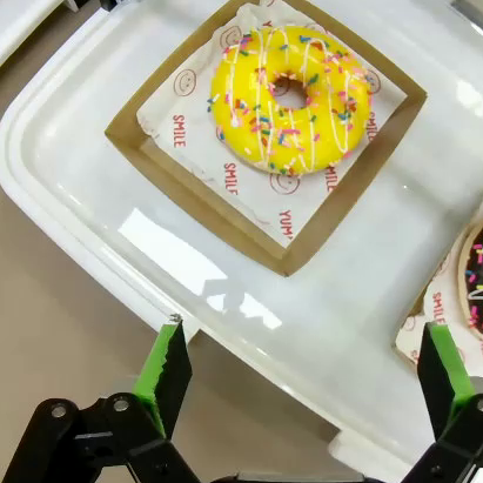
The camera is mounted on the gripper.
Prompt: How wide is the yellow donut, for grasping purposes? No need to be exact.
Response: 9 centimeters

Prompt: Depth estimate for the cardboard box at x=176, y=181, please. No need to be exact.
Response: 24 centimeters

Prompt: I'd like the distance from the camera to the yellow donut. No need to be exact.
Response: 23 centimeters

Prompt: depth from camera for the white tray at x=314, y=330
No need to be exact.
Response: 24 centimeters

